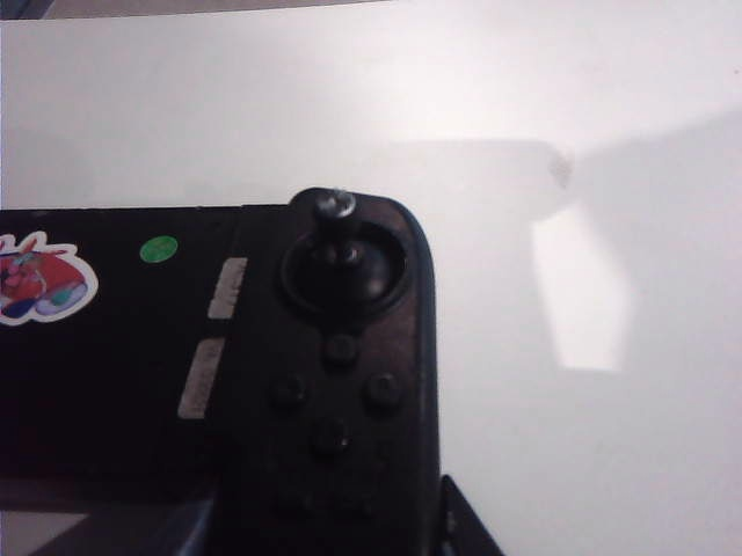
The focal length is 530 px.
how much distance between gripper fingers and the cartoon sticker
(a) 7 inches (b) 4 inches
(b)

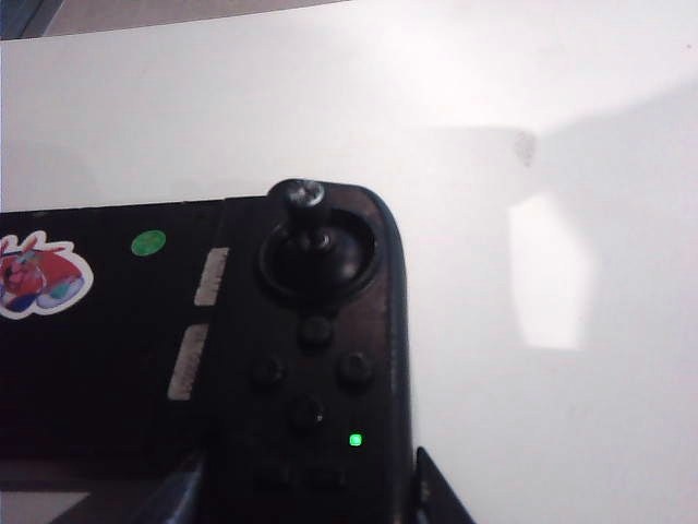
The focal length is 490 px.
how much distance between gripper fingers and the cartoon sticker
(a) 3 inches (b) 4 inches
(b)

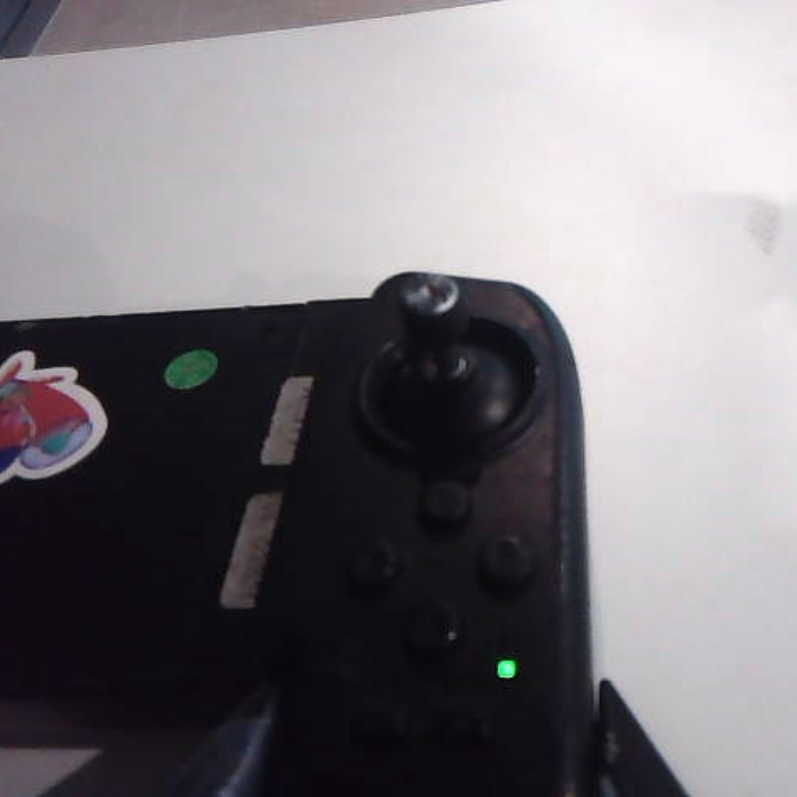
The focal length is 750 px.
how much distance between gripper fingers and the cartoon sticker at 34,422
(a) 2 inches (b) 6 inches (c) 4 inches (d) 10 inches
(c)

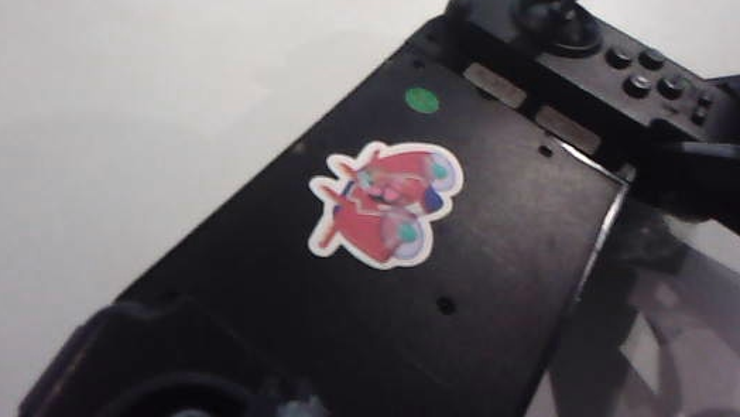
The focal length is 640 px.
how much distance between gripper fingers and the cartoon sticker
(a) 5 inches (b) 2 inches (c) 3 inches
(c)

